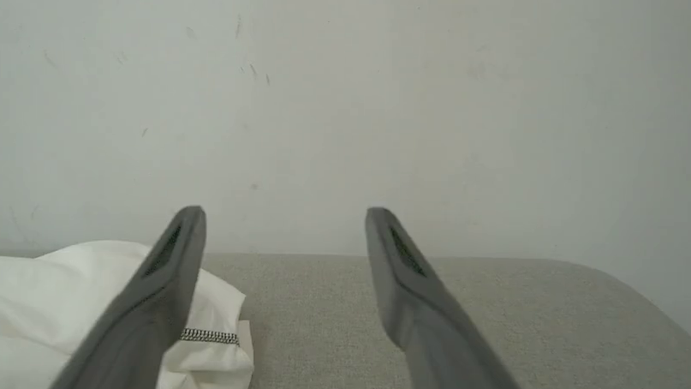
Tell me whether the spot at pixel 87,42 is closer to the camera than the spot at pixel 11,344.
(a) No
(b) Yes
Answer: a
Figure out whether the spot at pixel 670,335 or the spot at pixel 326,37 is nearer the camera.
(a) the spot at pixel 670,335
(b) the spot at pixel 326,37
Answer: a
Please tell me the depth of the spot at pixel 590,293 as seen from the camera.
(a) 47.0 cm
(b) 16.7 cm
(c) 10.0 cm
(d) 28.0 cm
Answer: a
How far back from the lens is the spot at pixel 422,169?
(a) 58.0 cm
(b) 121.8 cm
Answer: a
